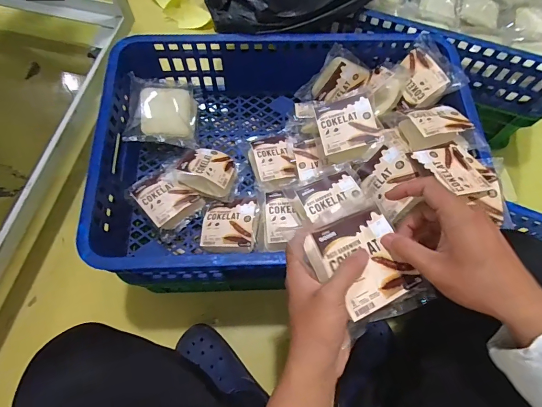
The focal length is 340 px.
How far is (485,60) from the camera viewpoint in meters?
0.657

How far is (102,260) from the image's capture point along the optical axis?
0.468 m

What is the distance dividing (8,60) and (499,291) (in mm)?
1208

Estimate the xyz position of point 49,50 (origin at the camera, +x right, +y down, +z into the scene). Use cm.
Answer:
(-62.0, -42.6, 95.8)

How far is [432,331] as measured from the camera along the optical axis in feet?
1.351

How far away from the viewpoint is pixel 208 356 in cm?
62.2

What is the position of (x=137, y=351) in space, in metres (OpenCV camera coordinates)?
(-0.152, 0.168, 0.390)

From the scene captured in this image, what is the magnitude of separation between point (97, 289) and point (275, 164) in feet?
1.459

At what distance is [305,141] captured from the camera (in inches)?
24.66

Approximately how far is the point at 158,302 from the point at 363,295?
0.511 metres

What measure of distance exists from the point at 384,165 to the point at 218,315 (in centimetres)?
44.3

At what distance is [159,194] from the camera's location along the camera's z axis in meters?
0.590

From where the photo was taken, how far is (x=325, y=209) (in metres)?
0.498

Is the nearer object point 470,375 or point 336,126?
point 470,375

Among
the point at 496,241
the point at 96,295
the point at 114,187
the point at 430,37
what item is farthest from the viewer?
the point at 96,295

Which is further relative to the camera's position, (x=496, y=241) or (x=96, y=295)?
(x=96, y=295)

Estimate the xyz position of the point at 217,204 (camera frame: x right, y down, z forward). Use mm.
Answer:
(-96, 2, 612)

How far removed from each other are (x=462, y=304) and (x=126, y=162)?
547 millimetres

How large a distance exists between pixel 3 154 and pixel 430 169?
1.066 metres

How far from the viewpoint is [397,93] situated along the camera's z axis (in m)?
0.614

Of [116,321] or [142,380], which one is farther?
[116,321]

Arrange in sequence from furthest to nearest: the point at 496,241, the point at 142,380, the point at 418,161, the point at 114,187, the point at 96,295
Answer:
the point at 96,295, the point at 114,187, the point at 418,161, the point at 142,380, the point at 496,241

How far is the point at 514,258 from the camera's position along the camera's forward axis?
0.286 meters
